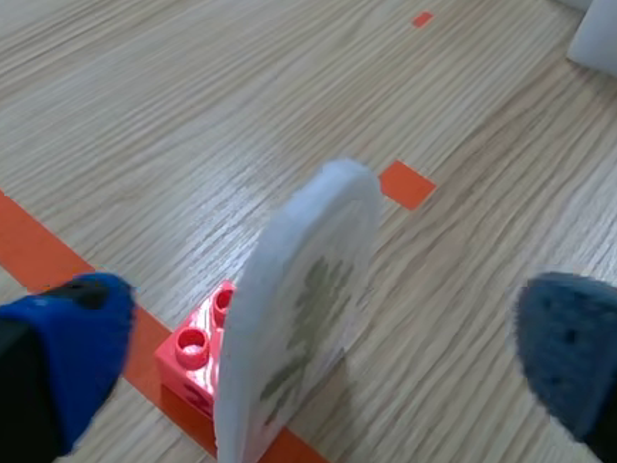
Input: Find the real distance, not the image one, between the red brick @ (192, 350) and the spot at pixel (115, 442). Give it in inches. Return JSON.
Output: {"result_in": 1.4}
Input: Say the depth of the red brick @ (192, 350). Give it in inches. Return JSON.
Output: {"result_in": 5.9}
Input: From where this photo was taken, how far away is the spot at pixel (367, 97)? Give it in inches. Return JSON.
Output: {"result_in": 10.0}
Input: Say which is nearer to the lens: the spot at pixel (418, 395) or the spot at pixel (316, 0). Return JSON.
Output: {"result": "spot at pixel (418, 395)"}
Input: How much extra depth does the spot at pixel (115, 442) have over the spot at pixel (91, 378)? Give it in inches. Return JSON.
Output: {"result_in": 2.0}
